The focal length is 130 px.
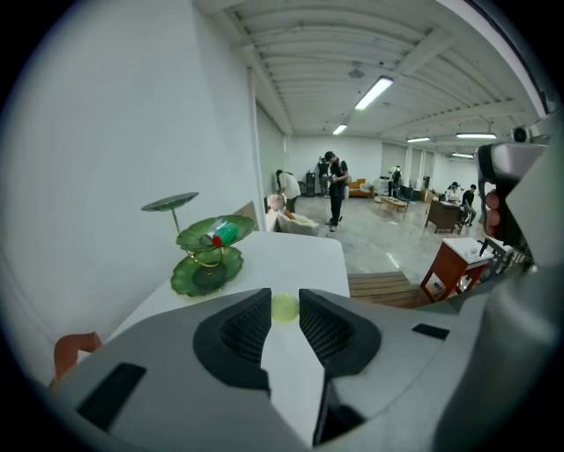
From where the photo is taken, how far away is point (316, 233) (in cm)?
247.2

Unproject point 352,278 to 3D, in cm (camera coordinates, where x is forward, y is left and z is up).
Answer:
(144.2, -82.6, -66.5)

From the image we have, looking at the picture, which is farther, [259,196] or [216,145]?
[259,196]

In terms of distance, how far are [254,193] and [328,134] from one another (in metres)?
5.09

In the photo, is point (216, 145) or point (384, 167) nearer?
point (216, 145)

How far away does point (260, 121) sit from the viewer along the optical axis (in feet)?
7.20

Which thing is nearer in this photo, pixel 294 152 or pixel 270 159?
pixel 270 159

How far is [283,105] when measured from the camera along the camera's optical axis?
2.58m

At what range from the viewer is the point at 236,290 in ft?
1.18

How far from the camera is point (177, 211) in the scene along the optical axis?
1.875 feet

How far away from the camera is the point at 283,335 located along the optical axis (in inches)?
9.60

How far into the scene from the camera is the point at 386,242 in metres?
2.25

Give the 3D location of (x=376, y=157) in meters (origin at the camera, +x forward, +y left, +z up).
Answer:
(4.905, -4.126, 2.973)

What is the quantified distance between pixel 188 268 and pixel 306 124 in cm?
536.3

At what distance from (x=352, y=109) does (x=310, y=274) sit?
4290 mm

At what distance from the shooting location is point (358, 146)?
4.85 m

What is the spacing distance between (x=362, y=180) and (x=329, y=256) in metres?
6.06
